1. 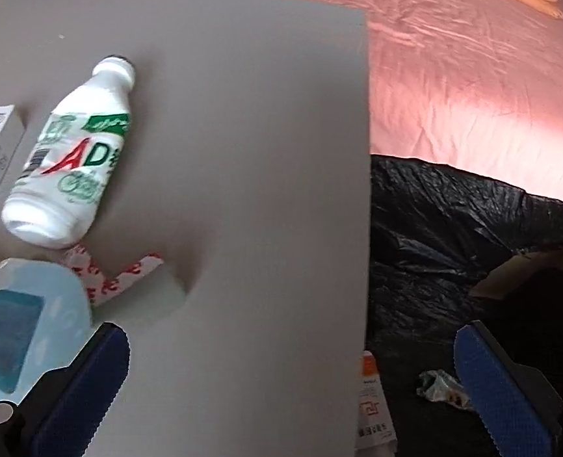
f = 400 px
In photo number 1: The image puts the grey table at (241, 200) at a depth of 248 mm.
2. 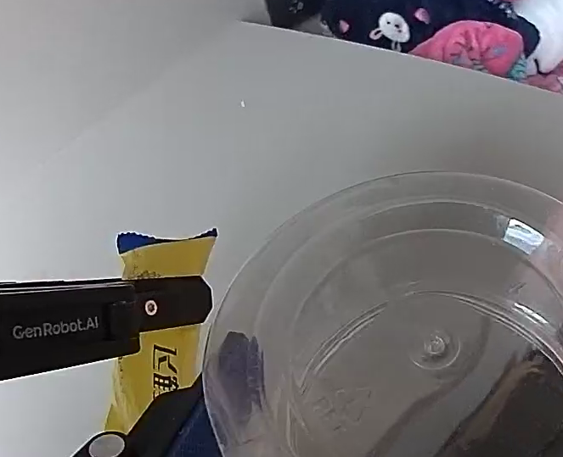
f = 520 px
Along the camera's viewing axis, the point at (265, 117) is 451 mm out.
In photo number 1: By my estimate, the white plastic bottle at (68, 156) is 211 mm from the camera.
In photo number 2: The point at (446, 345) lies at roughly 116 mm from the camera.
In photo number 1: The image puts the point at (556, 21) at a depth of 1200 mm.
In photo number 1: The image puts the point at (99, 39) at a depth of 328 mm.
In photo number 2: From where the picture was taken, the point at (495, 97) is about 368 mm away.
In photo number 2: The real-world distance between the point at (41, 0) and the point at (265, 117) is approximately 297 mm.
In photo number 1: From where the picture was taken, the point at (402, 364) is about 477 mm away.
